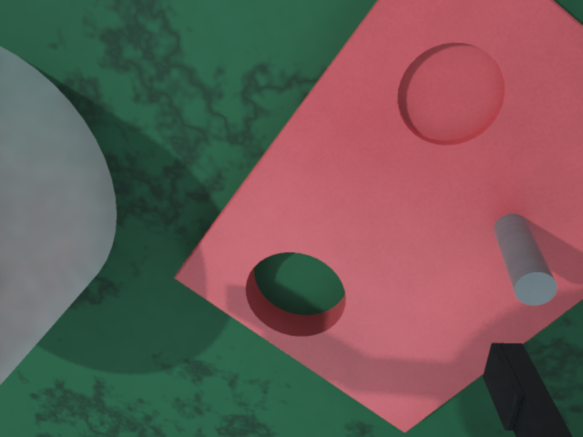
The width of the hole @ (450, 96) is 1 inch.
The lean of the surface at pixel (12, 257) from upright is 0 deg.
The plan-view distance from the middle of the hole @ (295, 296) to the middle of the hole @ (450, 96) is 3 inches.
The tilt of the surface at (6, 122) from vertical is 1 deg.
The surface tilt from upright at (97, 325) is 90 deg.
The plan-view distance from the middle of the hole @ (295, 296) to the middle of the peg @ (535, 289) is 3 inches.
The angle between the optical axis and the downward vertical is 29 deg.
